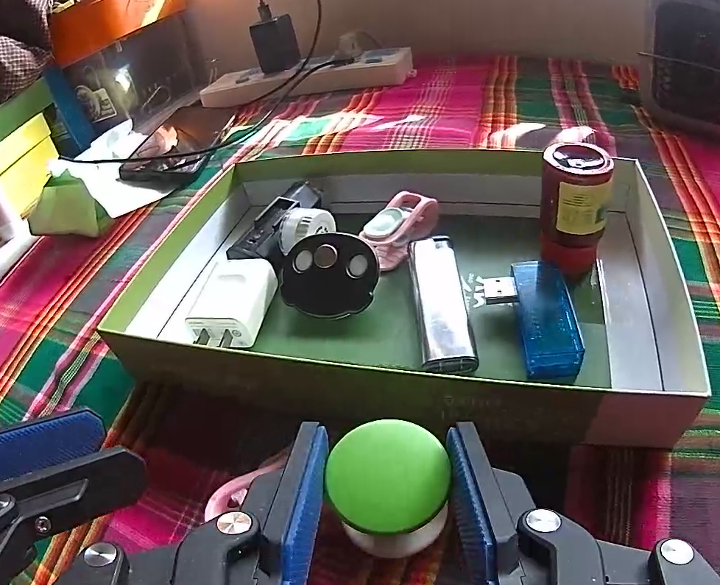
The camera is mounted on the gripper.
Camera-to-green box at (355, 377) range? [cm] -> I'd say 14.3 cm.
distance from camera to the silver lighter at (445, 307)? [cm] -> I'd estimate 18.4 cm.
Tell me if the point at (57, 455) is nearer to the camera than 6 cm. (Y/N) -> N
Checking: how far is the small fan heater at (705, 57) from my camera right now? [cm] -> Approximately 24.4 cm.
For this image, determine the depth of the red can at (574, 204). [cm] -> Roughly 16.9 cm.
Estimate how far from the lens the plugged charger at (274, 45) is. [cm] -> I'd say 47.0 cm.
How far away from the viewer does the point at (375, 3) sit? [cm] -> Looks like 50.3 cm.
